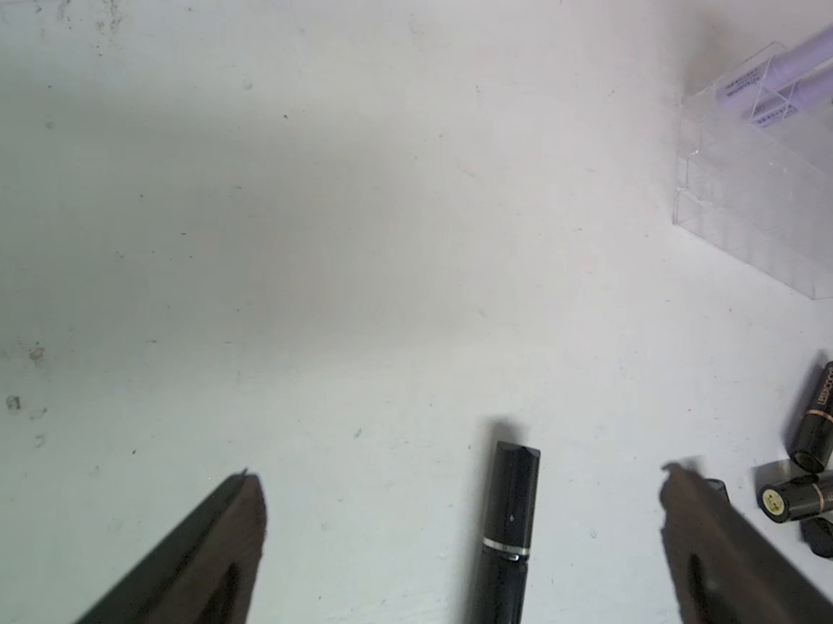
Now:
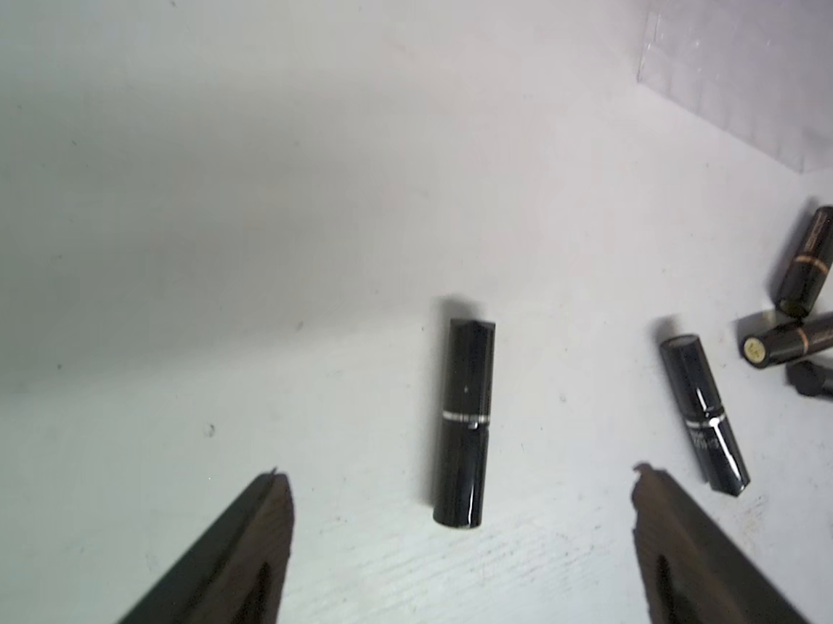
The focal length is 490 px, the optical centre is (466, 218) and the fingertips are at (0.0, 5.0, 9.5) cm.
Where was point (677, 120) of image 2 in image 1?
[707, 261]
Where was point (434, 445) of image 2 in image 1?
[472, 574]
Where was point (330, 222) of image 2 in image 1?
[394, 332]
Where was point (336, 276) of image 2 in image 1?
[395, 386]
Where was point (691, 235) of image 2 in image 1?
[715, 376]
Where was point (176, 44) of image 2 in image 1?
[283, 152]
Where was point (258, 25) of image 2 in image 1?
[353, 141]
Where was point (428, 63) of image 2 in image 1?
[493, 189]
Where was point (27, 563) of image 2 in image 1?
out of view
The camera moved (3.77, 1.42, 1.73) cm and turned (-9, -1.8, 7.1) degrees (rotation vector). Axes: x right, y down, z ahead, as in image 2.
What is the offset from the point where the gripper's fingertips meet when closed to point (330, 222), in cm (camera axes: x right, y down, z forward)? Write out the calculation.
Same point in image 1: (394, 332)
Lens distortion: small
With the camera's turn undone = (394, 332) rotated by (9, 1.8, -7.1) degrees = (421, 260)
Parallax in x = 421 − 330 = 91 px
Pixels from centre = 421 − 466 = -45 px
Depth = (focal length × move right − pixels from centre × move ahead) / parallax = (490 × 3.77 − (-45) × 1.73) / 91 = (1847.3 − (-77.85)) / 91 = 1925.15 / 91 = 21.2 cm
Right of the camera = (x − centre x) × depth / focal length = (330 − 466) × 21.2 / 490 = -5.9 cm
Down from the camera = (y − centre y) × depth / focal length = (222 − 218) × 21.2 / 490 = 0.2 cm
From the fingertips = (right, down, depth) − fingertips = (-5.9, 0.2, 21.2) − (0.0, 5.0, 9.5) = (-5.9, -4.8, 11.7) cm
Would the fingertips close on that exact spot? no
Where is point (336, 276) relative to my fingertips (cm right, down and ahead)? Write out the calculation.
Same point in image 1: (395, 386)
Lens distortion: small
With the camera's turn undone = (395, 386) rotated by (9, 1.8, -7.1) degrees = (429, 310)
Parallax in x = 429 − 336 = 93 px
Pixels from centre = 429 − 466 = -37 px
Depth = (focal length × move right − pixels from centre × move ahead) / parallax = (490 × 3.77 − (-37) × 1.73) / 93 = (1847.3 − (-64.01)) / 93 = 1911.31 / 93 = 20.6 cm
Right of the camera = (x − centre x) × depth / focal length = (336 − 466) × 20.6 / 490 = -5.5 cm
Down from the camera = (y − centre y) × depth / focal length = (276 − 218) × 20.6 / 490 = 2.4 cm
From the fingertips = (right, down, depth) − fingertips = (-5.5, 2.4, 20.6) − (0.0, 5.0, 9.5) = (-5.5, -2.6, 11.1) cm
Would the fingertips close on that exact spot? no
